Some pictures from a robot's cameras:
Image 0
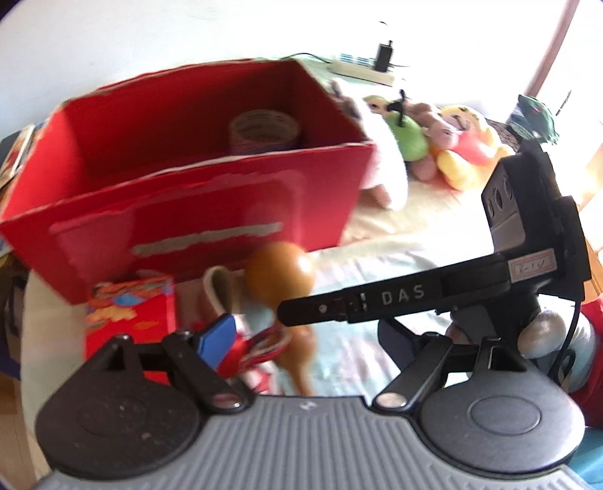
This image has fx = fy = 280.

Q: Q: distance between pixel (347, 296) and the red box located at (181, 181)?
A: about 5 inches
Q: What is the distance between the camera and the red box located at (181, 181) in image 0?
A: about 6 inches
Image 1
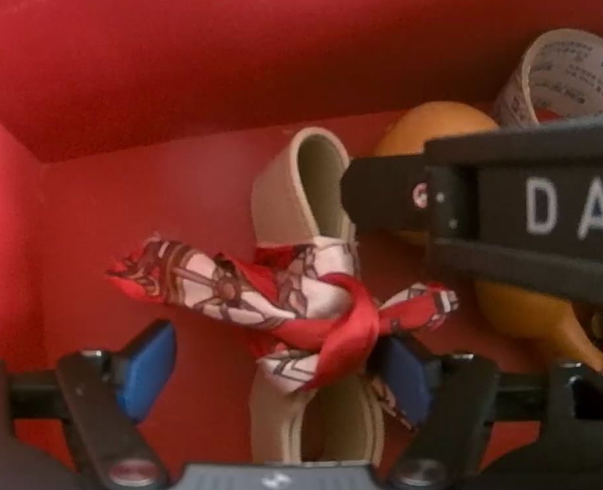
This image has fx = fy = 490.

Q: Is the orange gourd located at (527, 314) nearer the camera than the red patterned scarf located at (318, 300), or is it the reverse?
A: the red patterned scarf
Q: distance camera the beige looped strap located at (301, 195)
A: about 6 inches
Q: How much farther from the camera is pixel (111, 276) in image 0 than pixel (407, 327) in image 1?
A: 2 inches
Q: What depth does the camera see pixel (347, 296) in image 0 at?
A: about 5 inches
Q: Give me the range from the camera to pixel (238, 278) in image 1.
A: about 6 inches
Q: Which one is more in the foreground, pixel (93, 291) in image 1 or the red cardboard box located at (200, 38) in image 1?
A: the red cardboard box located at (200, 38) in image 1
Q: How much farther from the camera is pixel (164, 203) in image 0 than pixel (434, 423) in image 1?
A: 3 inches
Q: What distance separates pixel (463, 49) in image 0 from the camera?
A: about 28 inches
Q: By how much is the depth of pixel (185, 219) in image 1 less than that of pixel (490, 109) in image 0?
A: 32 inches
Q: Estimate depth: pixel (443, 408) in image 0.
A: about 2 inches
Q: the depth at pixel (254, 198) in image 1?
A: about 8 inches
